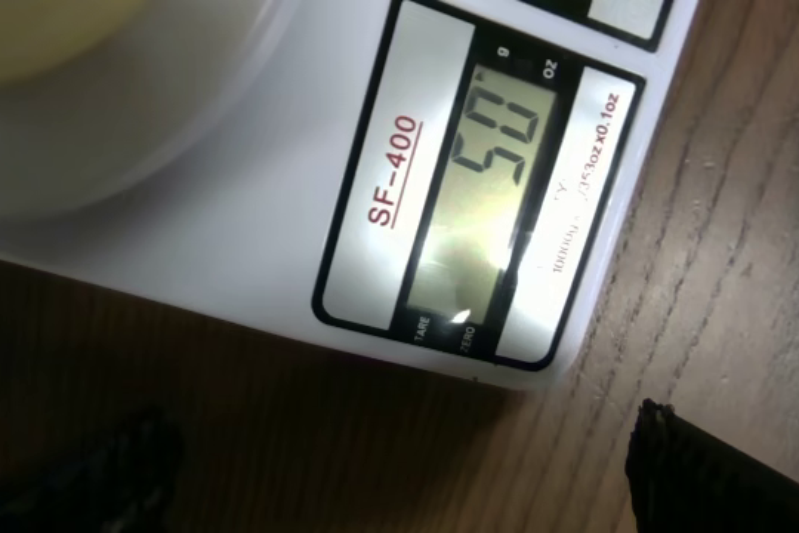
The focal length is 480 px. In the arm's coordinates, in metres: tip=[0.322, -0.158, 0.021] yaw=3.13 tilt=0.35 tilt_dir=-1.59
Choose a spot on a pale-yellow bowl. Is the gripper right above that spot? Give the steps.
Pale-yellow bowl: at (3, 39)
Spot straight below the gripper: (404, 383)
Error right in the image ≈ -0.063 m
Error up in the image ≈ 0.069 m
Image right, in the arm's axes = (cos(yaw), sin(yaw)) = (cos(3.13), sin(3.13)) = (-1.000, 0.012)
Image up, in the arm's axes = (-sin(yaw), cos(yaw)) = (-0.012, -1.000)
Move = error right * image right + error up * image up = -0.063 * (-1.000, 0.012) + 0.069 * (-0.012, -1.000) = (0.062, -0.070) m
Goal = tip + move = (0.322, -0.158) + (0.062, -0.070) = (0.384, -0.228) m
Length of the move = sqrt(0.062^2 + (-0.070)^2) = 0.094 m
Lined up (within 0.02 m)? 0.094 >= 0.02, so no
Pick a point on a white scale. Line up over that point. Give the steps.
White scale: at (382, 222)
Spot straight below the gripper: (404, 383)
Error right in the image ≈ -0.004 m
Error up in the image ≈ 0.042 m
Image right, in the arm's axes = (cos(yaw), sin(yaw)) = (cos(3.13), sin(3.13)) = (-1.000, 0.012)
Image up, in the arm's axes = (-sin(yaw), cos(yaw)) = (-0.012, -1.000)
Move = error right * image right + error up * image up = -0.004 * (-1.000, 0.012) + 0.042 * (-0.012, -1.000) = (0.003, -0.042) m
Goal = tip + move = (0.322, -0.158) + (0.003, -0.042) = (0.325, -0.200) m
Length of the move = sqrt(0.003^2 + (-0.042)^2) = 0.042 m
Lined up before the move (within 0.02 m)? 0.042 >= 0.02, so no
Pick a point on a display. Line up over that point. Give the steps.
Display: at (506, 108)
Spot straight below the gripper: (404, 383)
Error right in the image ≈ 0.020 m
Error up in the image ≈ 0.066 m
Image right, in the arm's axes = (cos(yaw), sin(yaw)) = (cos(3.13), sin(3.13)) = (-1.000, 0.012)
Image up, in the arm's axes = (-sin(yaw), cos(yaw)) = (-0.012, -1.000)
Move = error right * image right + error up * image up = 0.020 * (-1.000, 0.012) + 0.066 * (-0.012, -1.000) = (-0.021, -0.066) m
Goal = tip + move = (0.322, -0.158) + (-0.021, -0.066) = (0.301, -0.224) m
Length of the move = sqrt((-0.021)^2 + (-0.066)^2) = 0.069 m
Lined up before the move (within 0.02 m)? 0.069 >= 0.02, so no
